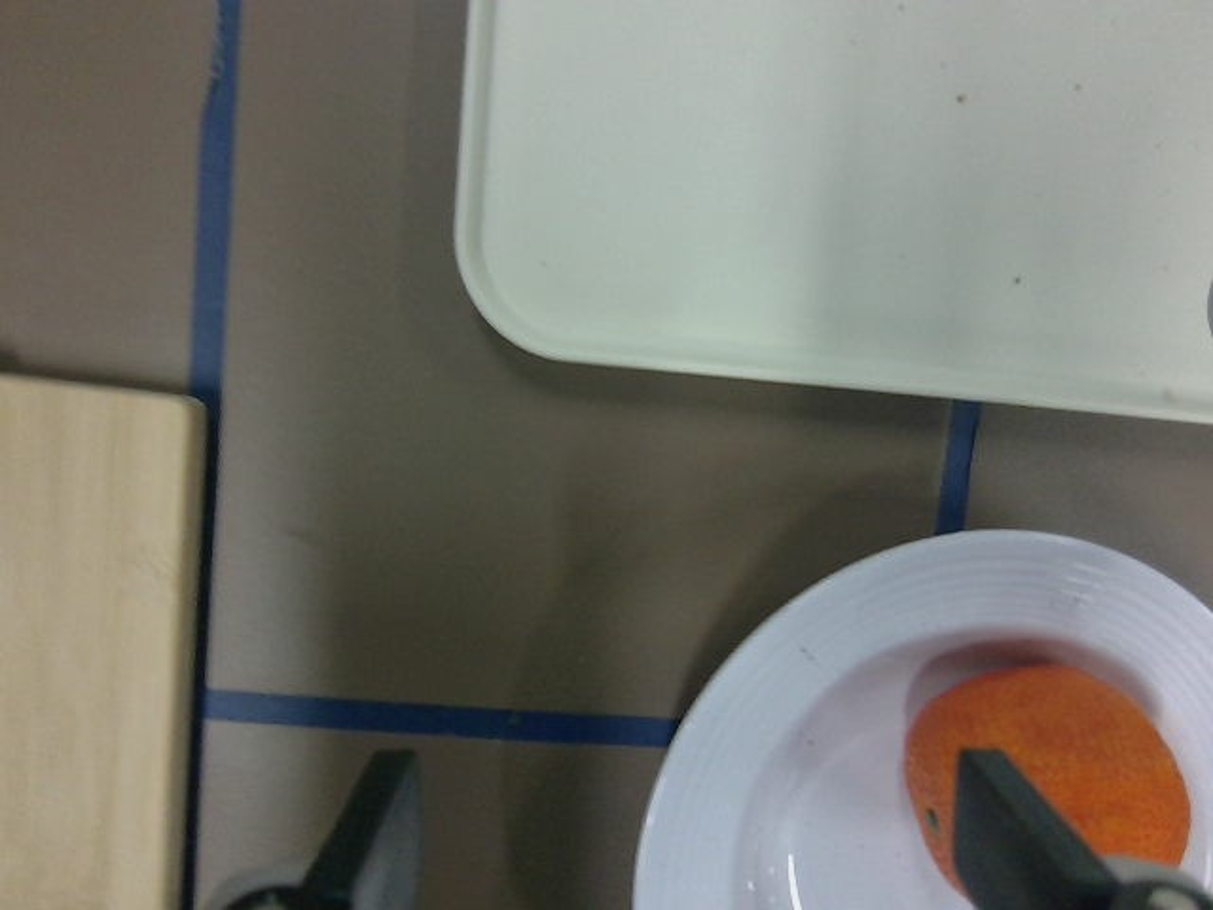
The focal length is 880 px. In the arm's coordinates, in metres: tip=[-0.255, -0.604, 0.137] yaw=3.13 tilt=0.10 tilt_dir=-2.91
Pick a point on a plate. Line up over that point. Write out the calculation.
Plate: at (781, 810)
Spot straight below the gripper: (611, 597)
Error right in the image: about 0.055 m
Error up in the image: about -0.071 m
Image right, in the arm's axes = (cos(yaw), sin(yaw)) = (cos(3.13), sin(3.13)) = (-1.000, 0.012)
Image up, in the arm's axes = (-sin(yaw), cos(yaw)) = (-0.012, -1.000)
Move = error right * image right + error up * image up = 0.055 * (-1.000, 0.012) + (-0.071) * (-0.012, -1.000) = (-0.054, 0.072) m
Goal = tip + move = (-0.255, -0.604) + (-0.054, 0.072) = (-0.309, -0.532) m
Length of the move = sqrt((-0.054)^2 + 0.072^2) = 0.090 m
Lined up to begin with (within 0.02 m)? 0.090 >= 0.02, so no
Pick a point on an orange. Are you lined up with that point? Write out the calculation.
Orange: at (1075, 734)
Spot straight below the gripper: (611, 597)
Error right in the image: about 0.130 m
Error up in the image: about -0.032 m
Image right, in the arm's axes = (cos(yaw), sin(yaw)) = (cos(3.13), sin(3.13)) = (-1.000, 0.012)
Image up, in the arm's axes = (-sin(yaw), cos(yaw)) = (-0.012, -1.000)
Move = error right * image right + error up * image up = 0.130 * (-1.000, 0.012) + (-0.032) * (-0.012, -1.000) = (-0.130, 0.034) m
Goal = tip + move = (-0.255, -0.604) + (-0.130, 0.034) = (-0.385, -0.570) m
Length of the move = sqrt((-0.130)^2 + 0.034^2) = 0.134 m
Lined up (within 0.02 m)? 0.134 >= 0.02, so no
